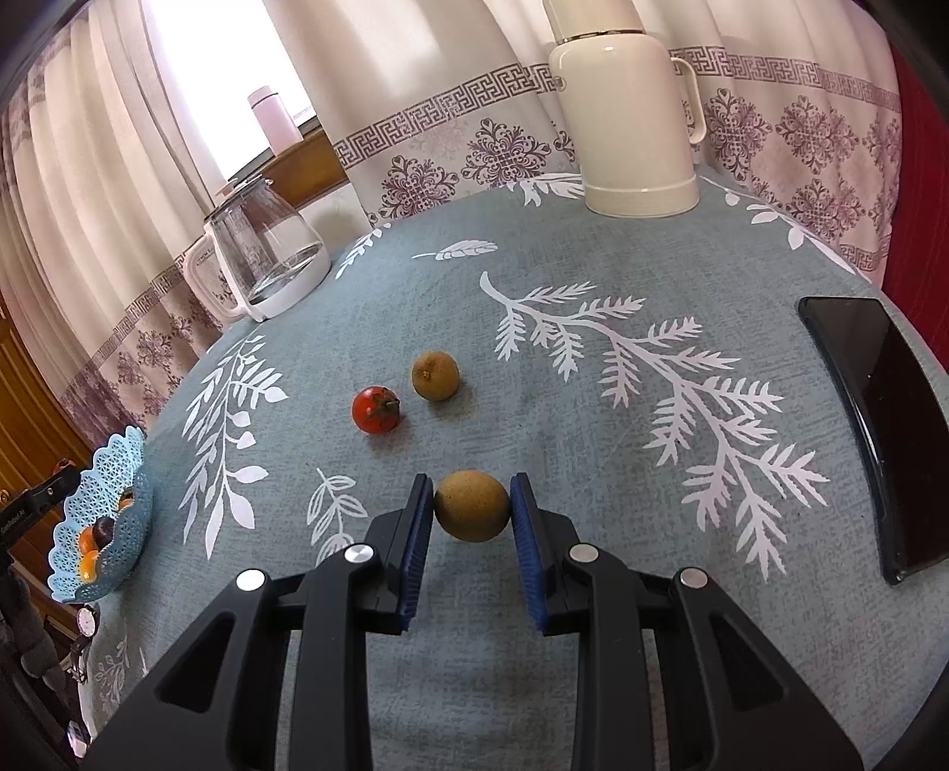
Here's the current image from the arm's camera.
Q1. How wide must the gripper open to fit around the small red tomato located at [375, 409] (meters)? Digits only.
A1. 0.028

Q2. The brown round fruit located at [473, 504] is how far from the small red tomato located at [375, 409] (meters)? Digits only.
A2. 0.097

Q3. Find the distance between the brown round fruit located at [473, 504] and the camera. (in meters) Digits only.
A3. 0.113

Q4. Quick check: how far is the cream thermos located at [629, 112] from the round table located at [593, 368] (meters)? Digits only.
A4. 0.239

